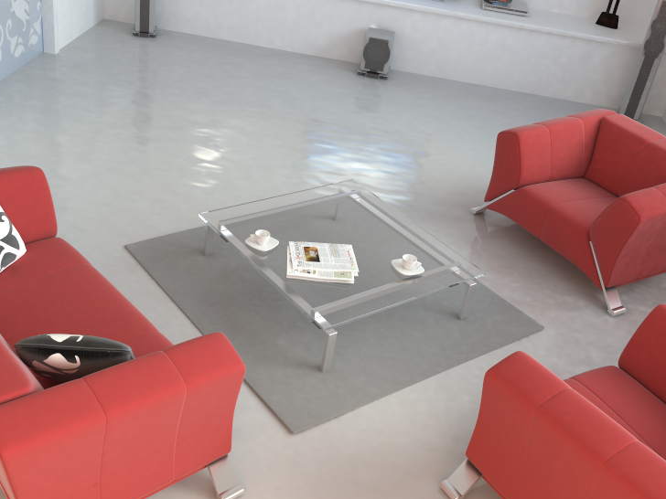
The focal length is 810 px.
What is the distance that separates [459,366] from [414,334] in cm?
30

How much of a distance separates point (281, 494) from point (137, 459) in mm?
674

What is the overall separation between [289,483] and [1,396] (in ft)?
4.22

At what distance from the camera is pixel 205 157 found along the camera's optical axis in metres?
5.72

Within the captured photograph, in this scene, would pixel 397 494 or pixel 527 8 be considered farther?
pixel 527 8

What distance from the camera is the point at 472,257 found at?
5060 millimetres

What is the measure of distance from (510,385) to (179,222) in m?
2.56

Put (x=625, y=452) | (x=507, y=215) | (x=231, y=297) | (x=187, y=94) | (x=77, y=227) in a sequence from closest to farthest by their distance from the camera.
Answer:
(x=625, y=452) → (x=231, y=297) → (x=77, y=227) → (x=507, y=215) → (x=187, y=94)

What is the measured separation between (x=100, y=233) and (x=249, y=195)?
1067mm

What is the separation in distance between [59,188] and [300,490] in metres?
2.75

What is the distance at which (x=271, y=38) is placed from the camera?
26.0ft

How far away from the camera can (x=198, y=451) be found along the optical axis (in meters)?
3.06

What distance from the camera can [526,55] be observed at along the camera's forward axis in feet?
25.2

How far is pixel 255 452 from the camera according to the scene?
3411 millimetres

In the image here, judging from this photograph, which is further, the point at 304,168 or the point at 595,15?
the point at 595,15

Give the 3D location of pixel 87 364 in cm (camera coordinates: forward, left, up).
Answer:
(277, 85, -40)

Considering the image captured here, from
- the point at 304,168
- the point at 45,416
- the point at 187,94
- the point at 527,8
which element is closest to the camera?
the point at 45,416

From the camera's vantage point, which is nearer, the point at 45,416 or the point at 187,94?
the point at 45,416

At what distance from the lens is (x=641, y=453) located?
2.70 m

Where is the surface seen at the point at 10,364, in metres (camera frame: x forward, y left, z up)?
(2.60, 1.05, -0.37)

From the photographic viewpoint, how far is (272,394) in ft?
12.2

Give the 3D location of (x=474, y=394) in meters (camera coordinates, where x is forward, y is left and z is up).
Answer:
(3.95, -0.68, -0.70)

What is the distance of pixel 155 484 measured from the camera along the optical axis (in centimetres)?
298
